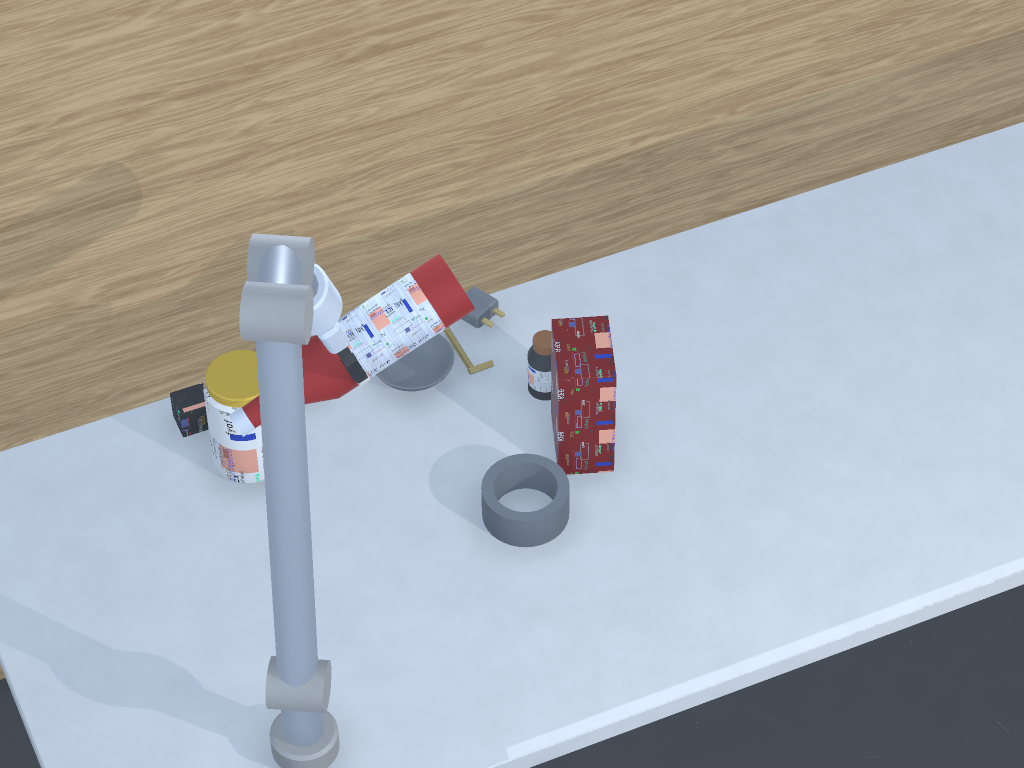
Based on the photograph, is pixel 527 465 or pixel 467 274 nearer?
pixel 527 465

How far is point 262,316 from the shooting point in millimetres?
2715

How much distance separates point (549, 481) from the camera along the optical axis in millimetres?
3373

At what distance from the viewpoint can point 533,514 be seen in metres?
3.313

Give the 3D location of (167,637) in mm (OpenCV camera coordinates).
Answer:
(-394, 290, 3259)

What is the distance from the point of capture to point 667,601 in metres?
3.287

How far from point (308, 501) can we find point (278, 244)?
0.920 ft

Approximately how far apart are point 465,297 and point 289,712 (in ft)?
1.680

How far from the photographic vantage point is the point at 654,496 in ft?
11.129

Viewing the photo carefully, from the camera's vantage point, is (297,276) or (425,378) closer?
(297,276)

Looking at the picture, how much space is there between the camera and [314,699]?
9.963 ft

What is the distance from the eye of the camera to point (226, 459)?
3381 mm

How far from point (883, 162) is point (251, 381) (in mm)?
1363

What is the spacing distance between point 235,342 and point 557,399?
80.4cm

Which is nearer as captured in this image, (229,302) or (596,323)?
(596,323)

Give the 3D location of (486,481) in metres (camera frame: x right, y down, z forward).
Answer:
(-0.030, 0.115, 3.347)

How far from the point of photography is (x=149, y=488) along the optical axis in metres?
3.408

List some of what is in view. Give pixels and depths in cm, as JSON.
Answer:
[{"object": "hex key", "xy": [464, 356], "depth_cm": 353.6}, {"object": "box", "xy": [583, 394], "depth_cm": 331.0}]
